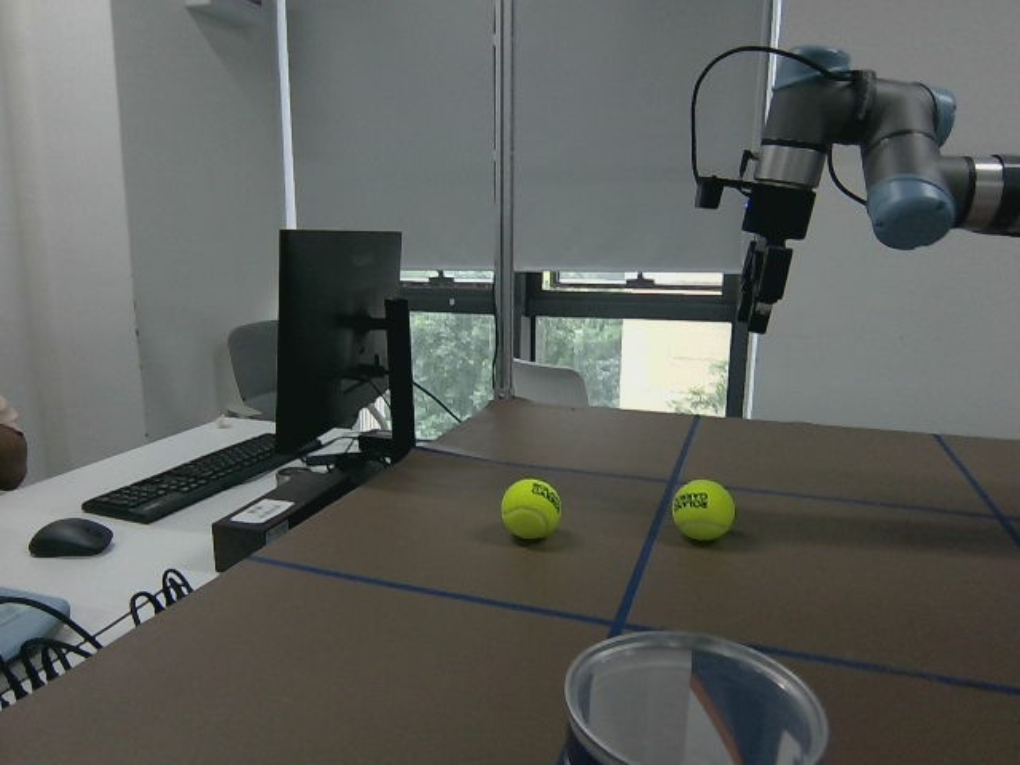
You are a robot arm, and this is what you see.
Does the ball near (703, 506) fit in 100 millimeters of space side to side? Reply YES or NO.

YES

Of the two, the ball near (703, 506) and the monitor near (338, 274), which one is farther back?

the monitor

